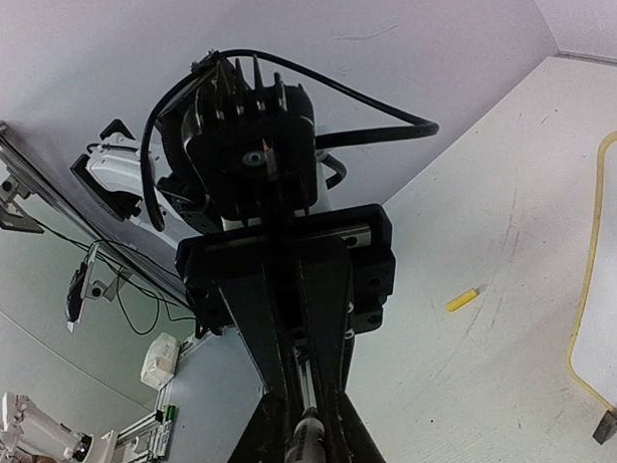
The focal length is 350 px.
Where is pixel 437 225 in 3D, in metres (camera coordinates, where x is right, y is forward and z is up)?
(0.208, 0.531, 0.010)

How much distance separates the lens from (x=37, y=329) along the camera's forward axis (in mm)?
1394

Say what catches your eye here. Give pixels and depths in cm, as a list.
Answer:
- marker (310, 444): 7.2 cm

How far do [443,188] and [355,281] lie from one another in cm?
47.1

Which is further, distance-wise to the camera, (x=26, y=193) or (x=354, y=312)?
(x=26, y=193)

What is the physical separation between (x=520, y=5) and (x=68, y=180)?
3.429 ft

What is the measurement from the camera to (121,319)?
4.611 feet

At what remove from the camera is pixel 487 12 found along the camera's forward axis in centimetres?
53.8

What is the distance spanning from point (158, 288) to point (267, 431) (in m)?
0.80

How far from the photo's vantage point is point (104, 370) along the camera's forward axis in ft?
5.08

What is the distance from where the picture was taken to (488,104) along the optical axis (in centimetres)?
63.2

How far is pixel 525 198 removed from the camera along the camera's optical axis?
42.3cm

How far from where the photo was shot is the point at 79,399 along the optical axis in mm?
1639

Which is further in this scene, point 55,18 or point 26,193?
point 26,193

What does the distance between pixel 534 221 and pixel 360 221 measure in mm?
353

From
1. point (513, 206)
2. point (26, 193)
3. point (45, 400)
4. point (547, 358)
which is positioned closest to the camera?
point (547, 358)

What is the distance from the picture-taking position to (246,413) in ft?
1.81

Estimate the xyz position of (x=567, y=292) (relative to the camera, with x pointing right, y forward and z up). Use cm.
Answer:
(28.0, 29.8, -6.6)
